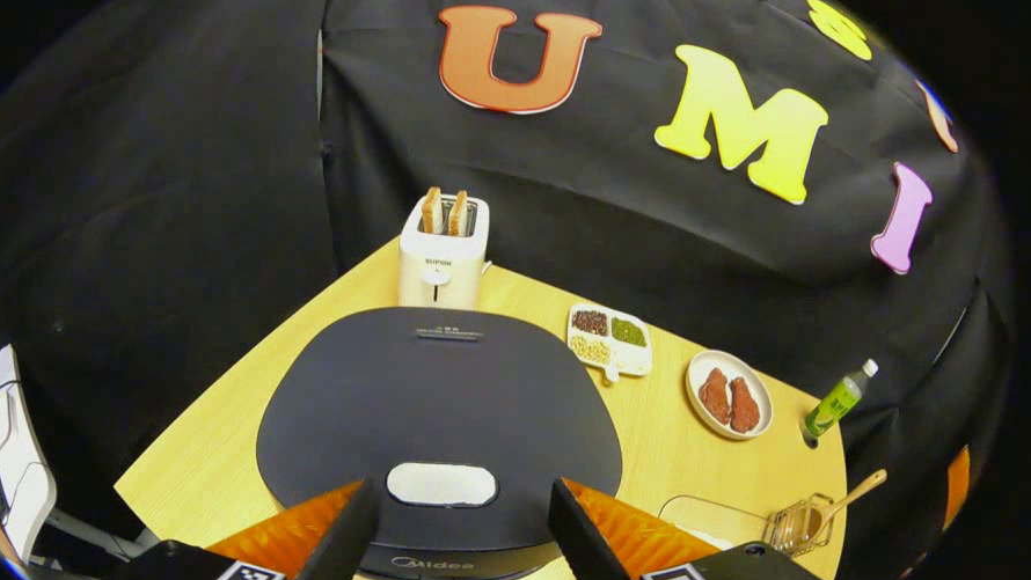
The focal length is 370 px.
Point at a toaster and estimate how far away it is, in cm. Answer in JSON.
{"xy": [443, 247], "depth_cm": 44.3}
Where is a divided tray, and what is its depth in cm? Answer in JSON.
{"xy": [609, 338], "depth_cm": 58.1}
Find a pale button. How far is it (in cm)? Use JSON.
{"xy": [441, 484], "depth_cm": 16.8}
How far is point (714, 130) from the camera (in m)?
0.465
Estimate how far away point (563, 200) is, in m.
0.662
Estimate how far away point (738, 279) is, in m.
0.635
